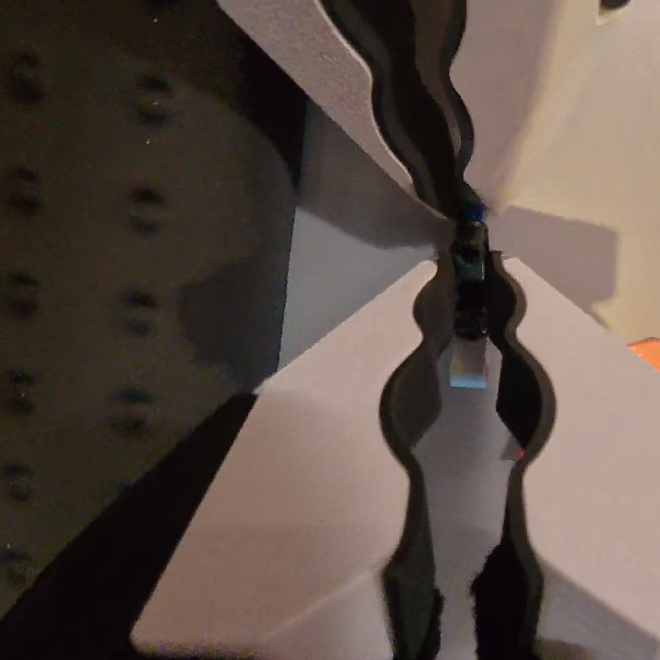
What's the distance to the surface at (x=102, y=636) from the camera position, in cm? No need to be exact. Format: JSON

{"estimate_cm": 7}

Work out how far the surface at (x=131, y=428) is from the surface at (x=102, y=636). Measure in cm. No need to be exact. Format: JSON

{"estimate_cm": 9}

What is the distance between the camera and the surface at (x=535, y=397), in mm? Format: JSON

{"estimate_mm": 92}

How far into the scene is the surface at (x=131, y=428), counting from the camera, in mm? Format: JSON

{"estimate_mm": 159}

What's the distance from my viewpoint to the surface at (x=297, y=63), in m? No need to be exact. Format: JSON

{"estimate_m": 0.11}

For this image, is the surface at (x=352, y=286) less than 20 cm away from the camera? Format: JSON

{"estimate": true}

